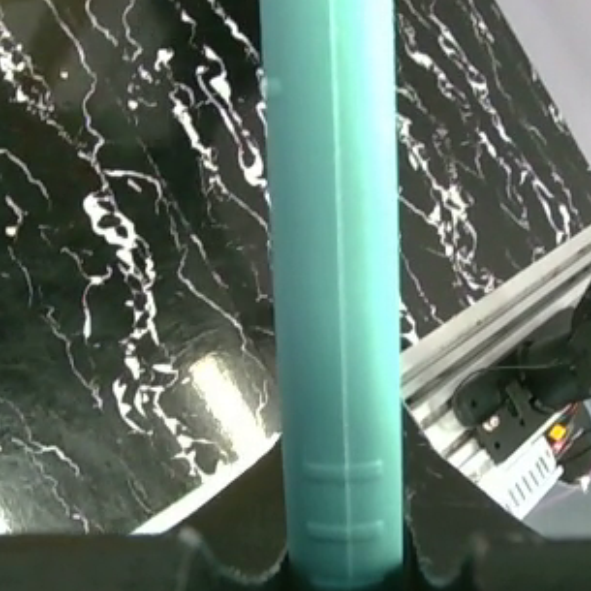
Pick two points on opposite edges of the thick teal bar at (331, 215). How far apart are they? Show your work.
Real span ≈ 1.1 cm
Edge pixels: (272, 217), (396, 213)
Span in the image = √((396 - 272)² + (217 - 213)²) = 124 px
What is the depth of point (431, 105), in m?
0.740
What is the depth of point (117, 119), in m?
0.530
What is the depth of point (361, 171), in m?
0.063
